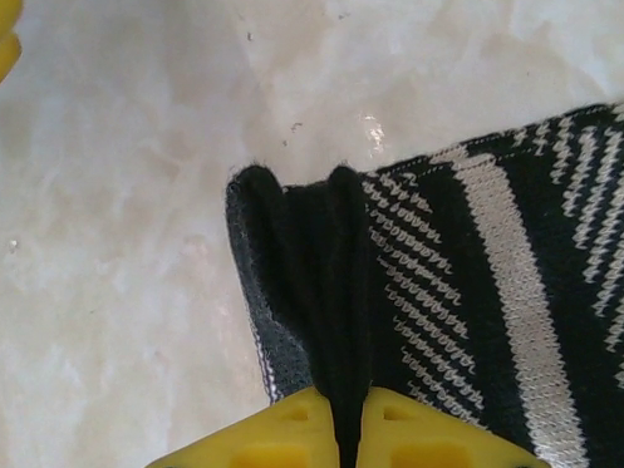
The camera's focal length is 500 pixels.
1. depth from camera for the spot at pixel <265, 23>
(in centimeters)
15.7 cm or so.
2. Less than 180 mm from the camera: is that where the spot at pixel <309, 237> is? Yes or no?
Yes.
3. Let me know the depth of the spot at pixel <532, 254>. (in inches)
Maybe 4.8 in.
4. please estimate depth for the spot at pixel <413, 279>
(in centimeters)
Looks like 12.9 cm.
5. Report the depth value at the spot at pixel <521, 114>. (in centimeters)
12.8 cm or so.
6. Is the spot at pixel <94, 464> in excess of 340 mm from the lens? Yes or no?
No.
